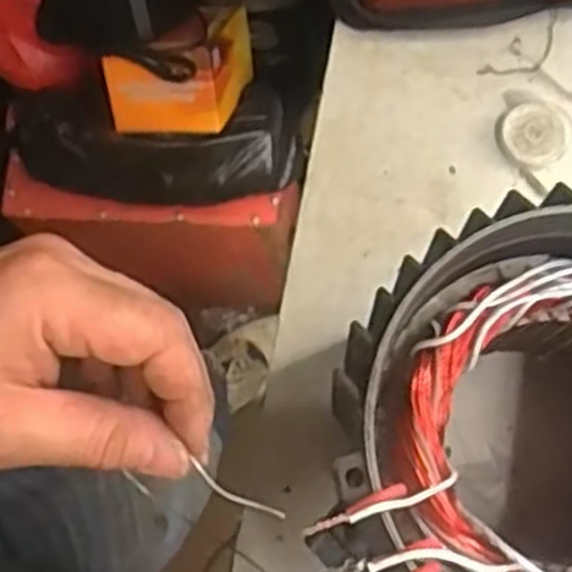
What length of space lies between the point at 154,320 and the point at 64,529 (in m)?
0.323

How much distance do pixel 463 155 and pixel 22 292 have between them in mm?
340

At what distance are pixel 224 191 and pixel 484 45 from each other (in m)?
0.371

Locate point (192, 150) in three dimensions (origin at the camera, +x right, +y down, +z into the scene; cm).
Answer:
(-8.5, -12.3, 81.1)

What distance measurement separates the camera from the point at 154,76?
2.587ft

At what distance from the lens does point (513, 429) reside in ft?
1.668

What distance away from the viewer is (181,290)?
4.100ft

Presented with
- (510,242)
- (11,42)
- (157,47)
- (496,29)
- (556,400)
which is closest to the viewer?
(510,242)

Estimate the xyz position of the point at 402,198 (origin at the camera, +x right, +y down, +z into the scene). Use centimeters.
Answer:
(7.1, -5.3, 53.9)

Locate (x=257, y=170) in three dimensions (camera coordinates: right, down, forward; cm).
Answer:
(-2.8, -11.2, 85.9)

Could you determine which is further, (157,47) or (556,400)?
(157,47)

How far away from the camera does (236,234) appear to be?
3.080 feet

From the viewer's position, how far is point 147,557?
66.8 centimetres

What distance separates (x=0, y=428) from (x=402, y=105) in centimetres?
36.1

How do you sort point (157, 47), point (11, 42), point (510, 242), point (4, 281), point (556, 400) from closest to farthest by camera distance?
point (4, 281) < point (510, 242) < point (556, 400) < point (157, 47) < point (11, 42)

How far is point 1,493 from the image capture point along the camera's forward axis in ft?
1.799

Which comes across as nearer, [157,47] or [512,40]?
[512,40]

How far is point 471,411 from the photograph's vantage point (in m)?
0.503

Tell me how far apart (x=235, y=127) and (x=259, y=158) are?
1.47 inches

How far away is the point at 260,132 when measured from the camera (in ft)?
2.739

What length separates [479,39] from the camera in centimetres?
55.6

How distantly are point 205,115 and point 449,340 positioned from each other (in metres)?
0.522
